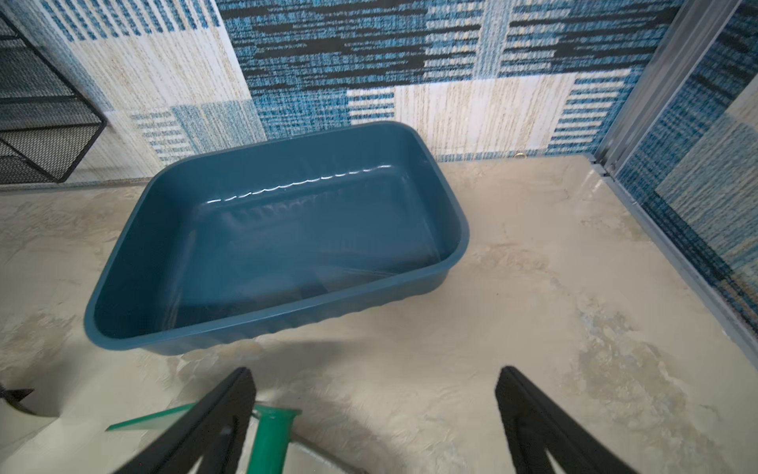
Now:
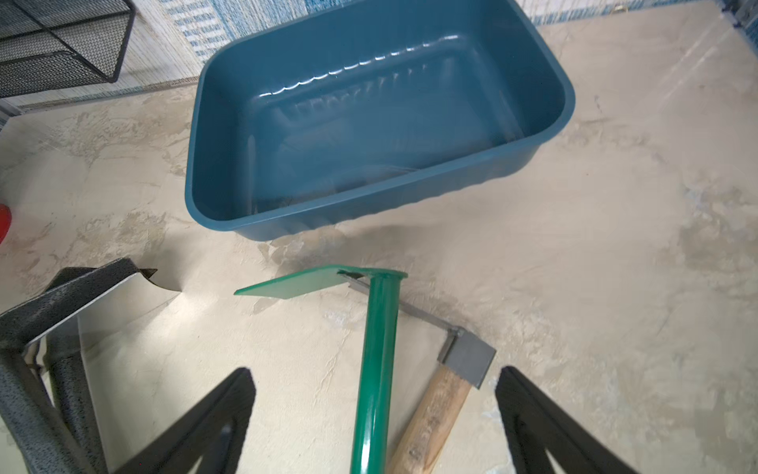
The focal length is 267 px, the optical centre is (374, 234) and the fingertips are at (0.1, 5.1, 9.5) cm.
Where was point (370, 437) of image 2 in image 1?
out of view
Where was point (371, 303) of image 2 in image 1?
[255, 448]
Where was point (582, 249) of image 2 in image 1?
[493, 372]
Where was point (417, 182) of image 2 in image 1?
[337, 300]
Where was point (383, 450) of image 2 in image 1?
out of view
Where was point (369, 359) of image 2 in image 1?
out of view
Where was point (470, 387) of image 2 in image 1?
out of view
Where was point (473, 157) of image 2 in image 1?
[391, 279]
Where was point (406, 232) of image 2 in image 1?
[325, 349]
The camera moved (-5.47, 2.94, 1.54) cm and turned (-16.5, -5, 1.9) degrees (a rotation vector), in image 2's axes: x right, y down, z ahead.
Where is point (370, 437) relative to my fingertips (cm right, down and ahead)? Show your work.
Same point in image 1: out of view, so can't triangulate
Depth ≈ 16.9 cm
Right of the camera ≈ -0.2 cm
Down from the camera ≈ 12.0 cm
From the fingertips = (right, down, depth) - fingertips = (-0.2, 12.0, 16.9) - (0.1, 5.1, 9.5) = (-0.3, 6.9, 7.4) cm
Between the fingers? no
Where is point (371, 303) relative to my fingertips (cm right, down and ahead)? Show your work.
Same point in image 1: (255, 448)
Lens distortion: small
Corrected for the turn = (255, 448) rotated by (16.5, 5, -1.9) degrees = (303, 342)
Disparity in x = 303 - 371 = -68 px
Pixels from centre = 303 - 374 = -71 px
Depth = (focal length · move right - pixels from centre · move ahead) / disparity = (267 · (-5.47) - (-71) · 1.54) / (-68) = (-1460.49 - (-109.34)) / (-68) = -1351.15 / (-68) = 19.9 cm
Right of the camera ≈ -0.2 cm
Down from the camera ≈ 4.8 cm
From the fingertips = (right, down, depth) - fingertips = (-0.2, 4.8, 19.9) - (0.1, 5.1, 9.5) = (-0.3, -0.3, 10.4) cm
Between the fingers? no
